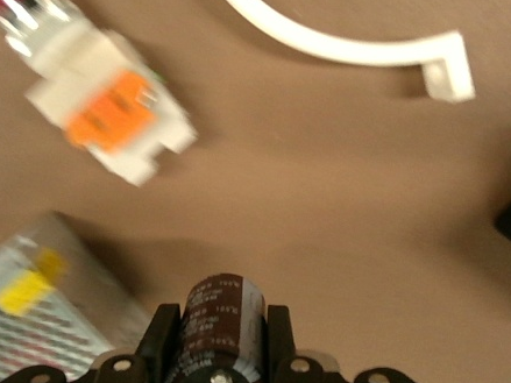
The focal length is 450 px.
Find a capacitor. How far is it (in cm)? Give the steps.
Location: (214, 382)
Edge pixels: (177, 355), (262, 355)
Apparent size = 262 - 177 = 85 px
Physical size ≈ 2.5 cm
Depth = focal length * physical size / apparent size = 450 * 2.5 / 85 = 13.2 cm
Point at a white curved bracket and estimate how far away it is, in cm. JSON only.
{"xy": [441, 52], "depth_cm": 16.4}
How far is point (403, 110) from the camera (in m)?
0.189
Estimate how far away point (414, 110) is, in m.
0.189
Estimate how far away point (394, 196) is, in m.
0.200
